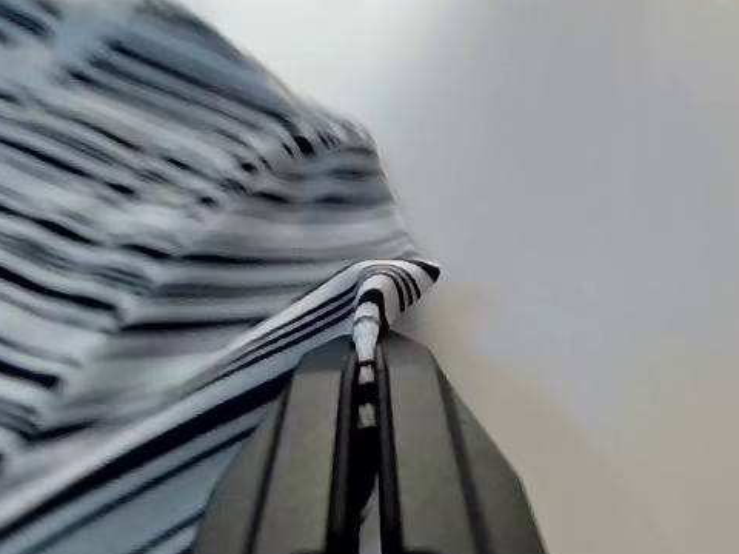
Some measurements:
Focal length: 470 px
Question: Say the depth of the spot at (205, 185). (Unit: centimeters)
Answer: Approx. 13.7 cm.

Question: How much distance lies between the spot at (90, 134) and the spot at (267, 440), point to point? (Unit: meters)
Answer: Approx. 0.135 m.

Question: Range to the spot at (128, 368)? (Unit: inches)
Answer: Approx. 4.5 in.

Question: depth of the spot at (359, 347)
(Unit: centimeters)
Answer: Approx. 8.8 cm.

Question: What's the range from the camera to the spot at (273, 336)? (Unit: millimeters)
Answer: Approx. 117 mm.

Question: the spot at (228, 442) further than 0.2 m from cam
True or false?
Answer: False.

